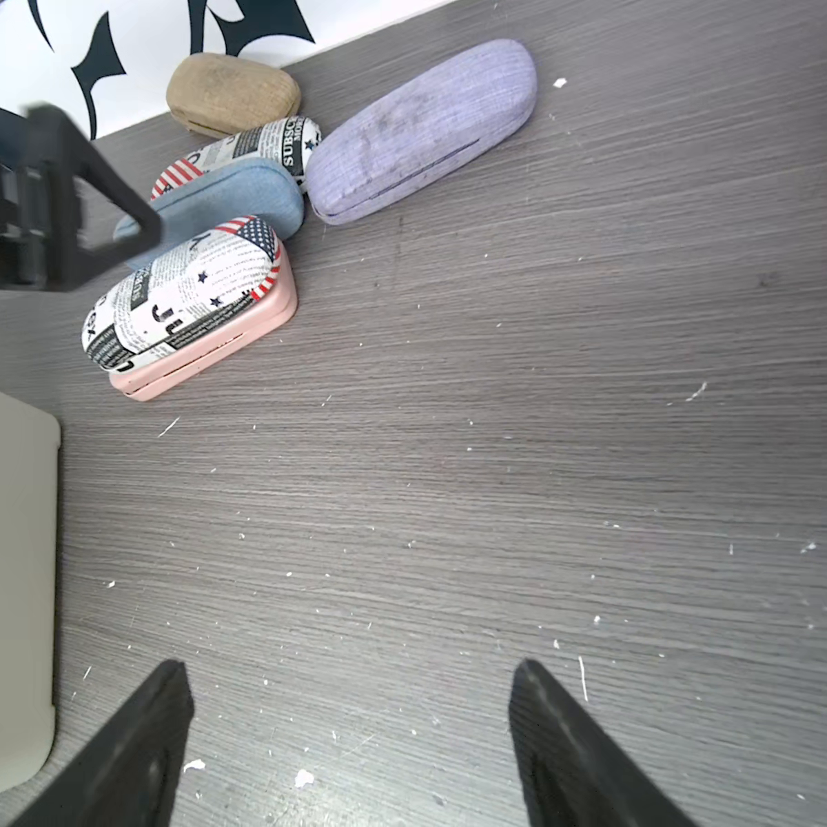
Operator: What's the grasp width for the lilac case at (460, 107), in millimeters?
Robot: 61 mm.
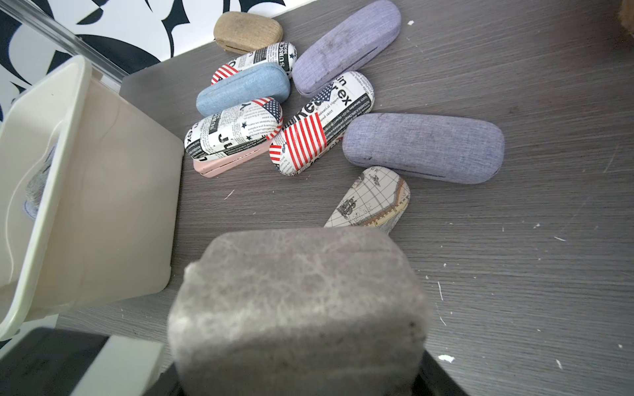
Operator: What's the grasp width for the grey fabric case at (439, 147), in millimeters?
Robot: 62 mm.
